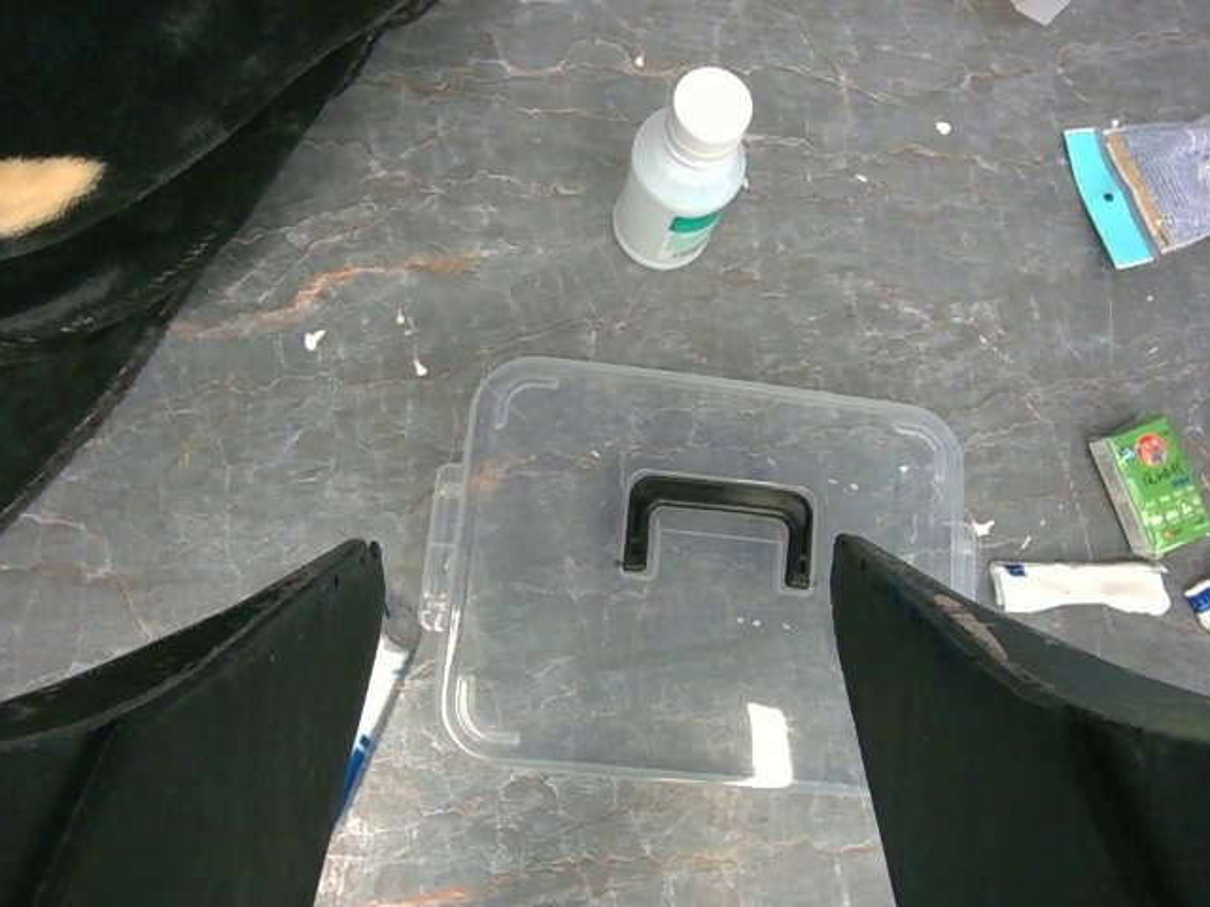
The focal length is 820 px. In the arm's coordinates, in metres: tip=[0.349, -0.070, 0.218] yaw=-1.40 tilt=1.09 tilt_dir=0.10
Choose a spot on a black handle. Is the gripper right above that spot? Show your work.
Black handle: at (658, 490)
Where the gripper would land: (548, 598)
Gap right in the picture ≈ 0.044 m
Gap up in the picture ≈ 0.042 m
Picture right, in the arm's axes = (cos(yaw), sin(yaw)) = (cos(-1.40), sin(-1.40)) = (0.170, -0.985)
Picture up, in the arm's axes = (-sin(yaw), cos(yaw)) = (0.985, 0.170)
Move = gap right × picture right + gap up × picture up = 0.044 × (0.170, -0.985) + 0.042 × (0.985, 0.170) = (0.049, -0.036) m
Target = tip + move = (0.349, -0.070) + (0.049, -0.036) = (0.398, -0.106) m
Length of the move = √(0.049² + (-0.036)²) = 0.061 m
Lined up (within 0.02 m)? 0.061 ≥ 0.02, so no
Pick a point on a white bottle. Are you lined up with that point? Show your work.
White bottle: at (687, 155)
Where the gripper would land: (548, 598)
Gap right in the picture ≈ 0.045 m
Gap up in the picture ≈ 0.158 m
Picture right, in the arm's axes = (cos(yaw), sin(yaw)) = (cos(-1.40), sin(-1.40)) = (0.170, -0.985)
Picture up, in the arm's axes = (-sin(yaw), cos(yaw)) = (0.985, 0.170)
Move = gap right × picture right + gap up × picture up = 0.045 × (0.170, -0.985) + 0.158 × (0.985, 0.170) = (0.163, -0.017) m
Target = tip + move = (0.349, -0.070) + (0.163, -0.017) = (0.512, -0.087) m
Length of the move = √(0.163² + (-0.017)²) = 0.164 m
Lined up (within 0.02 m)? 0.164 ≥ 0.02, so no
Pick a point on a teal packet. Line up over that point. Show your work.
Teal packet: at (1165, 174)
Where the gripper would land: (548, 598)
Gap right in the picture ≈ 0.306 m
Gap up in the picture ≈ 0.206 m
Picture right, in the arm's axes = (cos(yaw), sin(yaw)) = (cos(-1.40), sin(-1.40)) = (0.170, -0.985)
Picture up, in the arm's axes = (-sin(yaw), cos(yaw)) = (0.985, 0.170)
Move = gap right × picture right + gap up × picture up = 0.306 × (0.170, -0.985) + 0.206 × (0.985, 0.170) = (0.255, -0.266) m
Target = tip + move = (0.349, -0.070) + (0.255, -0.266) = (0.604, -0.336) m
Length of the move = √(0.255² + (-0.266)²) = 0.368 m
Already lined up (within 0.02 m)? 0.368 ≥ 0.02, so no
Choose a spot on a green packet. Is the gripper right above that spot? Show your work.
Green packet: at (1144, 467)
Where the gripper would land: (548, 598)
Gap right in the picture ≈ 0.274 m
Gap up in the picture ≈ 0.056 m
Picture right, in the arm's axes = (cos(yaw), sin(yaw)) = (cos(-1.40), sin(-1.40)) = (0.170, -0.985)
Picture up, in the arm's axes = (-sin(yaw), cos(yaw)) = (0.985, 0.170)
Move = gap right × picture right + gap up × picture up = 0.274 × (0.170, -0.985) + 0.056 × (0.985, 0.170) = (0.102, -0.260) m
Target = tip + move = (0.349, -0.070) + (0.102, -0.260) = (0.451, -0.330) m
Length of the move = √(0.102² + (-0.260)²) = 0.279 m
Lined up (within 0.02 m)? 0.279 ≥ 0.02, so no
